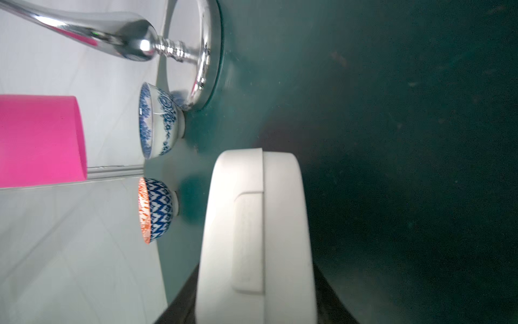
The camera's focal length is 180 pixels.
Query: How far does the alarm at (252, 224) sit to either side of the jaws in millimeters? A rough figure will do.
Result: Best guess: 2 mm left.
Query: I want to know how far the alarm at (252, 224) is from the camera. Report lengths in millimeters. A rough figure will do.
Result: Depth: 65 mm.
Query: camera view, up or down, to get the fingers pointed at the alarm at (252, 224)
Result: Direction: up.
